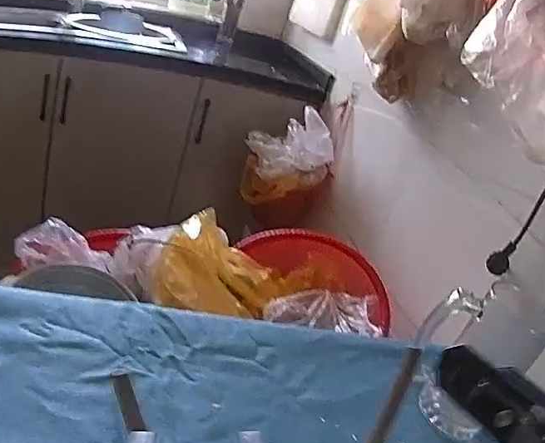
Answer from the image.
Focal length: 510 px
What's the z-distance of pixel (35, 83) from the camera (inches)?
47.0 in.
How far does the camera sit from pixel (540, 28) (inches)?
23.3 in.
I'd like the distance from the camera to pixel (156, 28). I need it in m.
1.525 m.
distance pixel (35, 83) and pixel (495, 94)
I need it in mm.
1074 mm.
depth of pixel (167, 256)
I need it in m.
0.804 m.
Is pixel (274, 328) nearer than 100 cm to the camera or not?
Yes.
